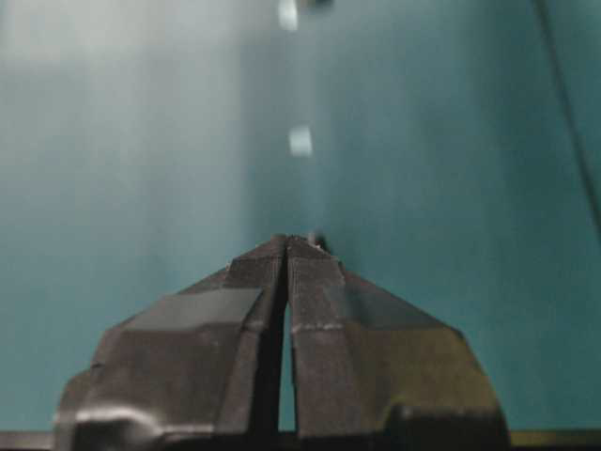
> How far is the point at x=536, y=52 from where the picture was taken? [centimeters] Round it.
Somewhere near 34 cm.
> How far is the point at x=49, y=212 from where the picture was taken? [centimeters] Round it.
Somewhere near 34 cm.
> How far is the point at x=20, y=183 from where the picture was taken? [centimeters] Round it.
Somewhere near 35 cm.
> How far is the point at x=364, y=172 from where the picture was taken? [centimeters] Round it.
Somewhere near 33 cm.
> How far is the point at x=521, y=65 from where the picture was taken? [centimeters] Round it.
Somewhere near 34 cm.
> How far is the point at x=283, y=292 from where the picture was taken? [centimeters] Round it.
Somewhere near 14 cm.
